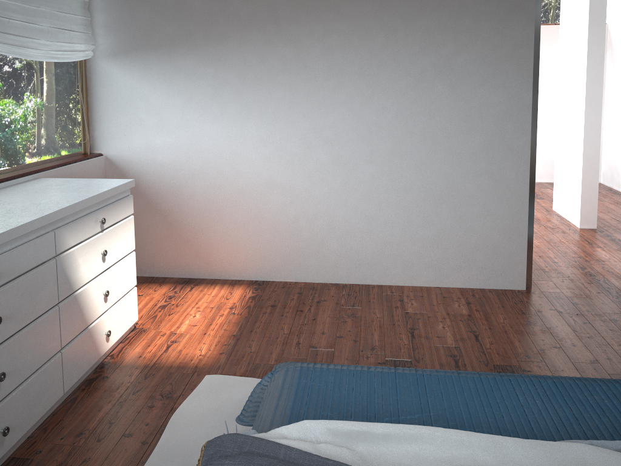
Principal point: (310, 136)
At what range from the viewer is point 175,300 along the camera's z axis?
137 inches

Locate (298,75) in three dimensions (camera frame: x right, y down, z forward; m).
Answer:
(-0.08, -0.42, 3.65)

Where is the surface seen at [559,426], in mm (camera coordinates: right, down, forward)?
(809, 939, 1719)

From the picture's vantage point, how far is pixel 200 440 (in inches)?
81.4

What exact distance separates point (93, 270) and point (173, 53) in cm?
170

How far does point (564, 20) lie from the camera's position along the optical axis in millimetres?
5551

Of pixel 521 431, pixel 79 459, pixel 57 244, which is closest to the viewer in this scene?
pixel 521 431

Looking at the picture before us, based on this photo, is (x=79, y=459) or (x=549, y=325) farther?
(x=549, y=325)

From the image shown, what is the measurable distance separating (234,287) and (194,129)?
3.77 ft

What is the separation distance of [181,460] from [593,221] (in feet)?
14.8

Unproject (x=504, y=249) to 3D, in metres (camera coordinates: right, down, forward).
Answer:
(1.32, 0.77, 3.61)

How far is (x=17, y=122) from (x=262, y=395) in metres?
2.14

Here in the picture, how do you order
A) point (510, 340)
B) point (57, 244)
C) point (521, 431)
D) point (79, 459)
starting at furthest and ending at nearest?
point (510, 340)
point (57, 244)
point (79, 459)
point (521, 431)

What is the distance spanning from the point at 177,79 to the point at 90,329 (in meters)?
1.80

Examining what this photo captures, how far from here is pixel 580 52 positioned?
16.8 feet

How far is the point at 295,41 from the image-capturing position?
363 cm

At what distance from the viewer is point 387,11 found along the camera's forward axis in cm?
354

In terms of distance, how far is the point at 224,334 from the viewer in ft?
9.90

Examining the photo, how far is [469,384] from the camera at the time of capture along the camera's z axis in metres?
1.96

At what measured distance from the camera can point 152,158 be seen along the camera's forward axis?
3.83 metres

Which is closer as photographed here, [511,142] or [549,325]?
[549,325]

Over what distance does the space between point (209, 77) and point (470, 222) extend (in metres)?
2.06

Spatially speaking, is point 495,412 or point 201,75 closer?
point 495,412
